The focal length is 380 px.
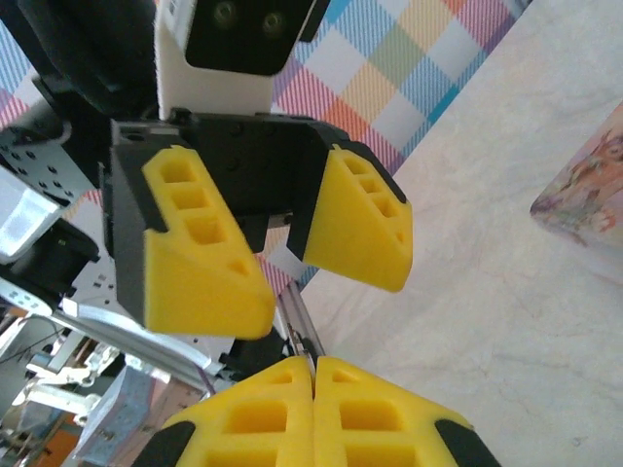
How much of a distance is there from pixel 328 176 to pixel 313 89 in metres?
0.61

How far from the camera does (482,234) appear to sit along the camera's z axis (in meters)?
0.45

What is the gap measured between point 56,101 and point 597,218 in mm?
341

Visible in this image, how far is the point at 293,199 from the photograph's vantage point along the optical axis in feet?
0.62

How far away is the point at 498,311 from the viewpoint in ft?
1.23

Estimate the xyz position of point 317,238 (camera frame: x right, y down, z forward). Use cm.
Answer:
(0.5, 0.2, 17.7)

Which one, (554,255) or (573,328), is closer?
(573,328)

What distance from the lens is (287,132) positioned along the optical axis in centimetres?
17.0

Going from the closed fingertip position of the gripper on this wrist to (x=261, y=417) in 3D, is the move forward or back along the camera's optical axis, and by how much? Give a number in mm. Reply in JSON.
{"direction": "back", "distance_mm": 20}

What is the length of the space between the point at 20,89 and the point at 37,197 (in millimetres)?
459

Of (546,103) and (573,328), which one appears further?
(546,103)

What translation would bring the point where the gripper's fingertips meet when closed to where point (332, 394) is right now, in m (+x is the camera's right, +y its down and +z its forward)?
(0.003, -0.005, -0.020)

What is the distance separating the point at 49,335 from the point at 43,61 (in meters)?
0.89

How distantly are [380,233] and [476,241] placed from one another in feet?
1.17

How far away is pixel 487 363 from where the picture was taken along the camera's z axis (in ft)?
1.17

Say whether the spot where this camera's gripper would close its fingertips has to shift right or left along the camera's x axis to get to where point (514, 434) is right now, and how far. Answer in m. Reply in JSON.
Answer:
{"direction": "right", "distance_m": 0.163}

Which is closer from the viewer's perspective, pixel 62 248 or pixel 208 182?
pixel 208 182

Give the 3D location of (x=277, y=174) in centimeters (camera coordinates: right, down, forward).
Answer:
(-1.4, -2.8, 18.0)

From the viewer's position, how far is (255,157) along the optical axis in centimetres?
16.7

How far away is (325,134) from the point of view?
17.1 centimetres

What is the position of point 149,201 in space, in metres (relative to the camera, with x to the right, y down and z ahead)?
(-0.043, -0.009, 0.104)

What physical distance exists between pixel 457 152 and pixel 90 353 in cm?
124.5

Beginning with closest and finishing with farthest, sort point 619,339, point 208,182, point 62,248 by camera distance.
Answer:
point 208,182, point 619,339, point 62,248

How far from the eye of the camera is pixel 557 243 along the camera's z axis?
14.44 inches

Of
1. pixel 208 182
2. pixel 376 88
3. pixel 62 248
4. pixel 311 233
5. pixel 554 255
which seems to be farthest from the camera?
pixel 376 88

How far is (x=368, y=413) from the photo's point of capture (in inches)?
2.83

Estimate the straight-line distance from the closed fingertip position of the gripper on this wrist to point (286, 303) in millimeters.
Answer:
705
